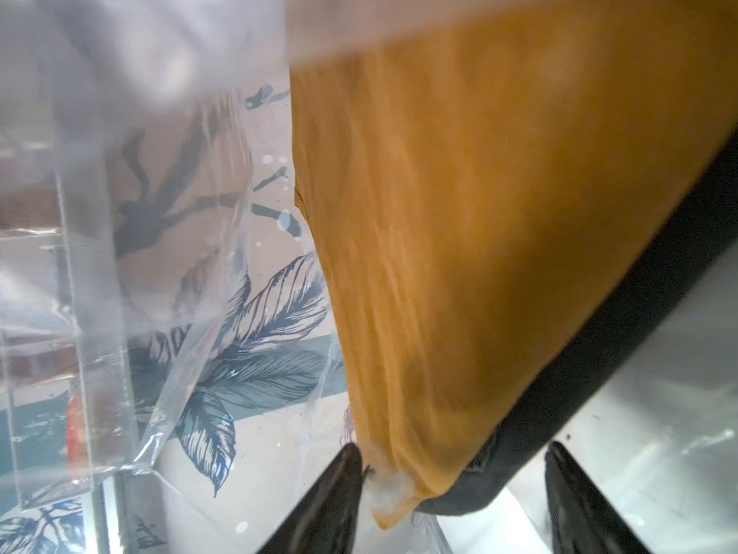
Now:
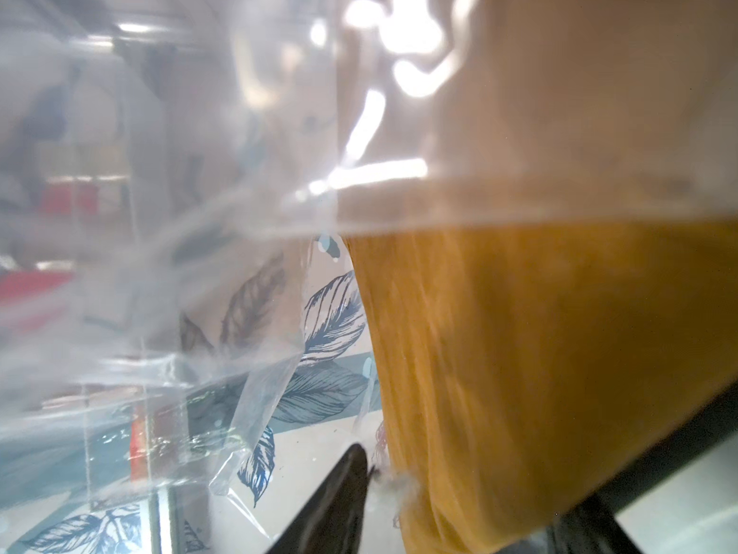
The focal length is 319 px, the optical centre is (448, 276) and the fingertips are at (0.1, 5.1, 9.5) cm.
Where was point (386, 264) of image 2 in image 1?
[344, 220]
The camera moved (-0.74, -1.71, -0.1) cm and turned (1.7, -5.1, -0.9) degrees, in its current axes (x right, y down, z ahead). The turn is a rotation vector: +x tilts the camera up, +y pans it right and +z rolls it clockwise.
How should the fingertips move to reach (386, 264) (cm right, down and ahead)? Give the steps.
In image 1: (344, 220)
Lens distortion: small
With the camera's turn undone = (344, 220) rotated by (-1.7, 5.1, 0.9) degrees = (376, 230)
Shift in y = 230 − 264 = -34 px
Pixels from centre = 230 − 276 = -46 px
Depth = (focal length × move down − pixels from centre × move ahead) / shift = (319 × (-1.71) − (-46) × (-0.1)) / (-34) = (-545.49 − 4.6) / (-34) = -550.09 / (-34) = 16.2 cm
Right of the camera = (x − centre x) × depth / focal length = (386 − 448) × 16.2 / 319 = -3.1 cm
Down from the camera = (y − centre y) × depth / focal length = (264 − 276) × 16.2 / 319 = -0.6 cm
Offset = (right, down, depth) − fingertips = (-3.1, -0.6, 16.2) − (0.1, 5.1, 9.5) = (-3.2, -5.7, 6.7) cm
Between the fingers? no
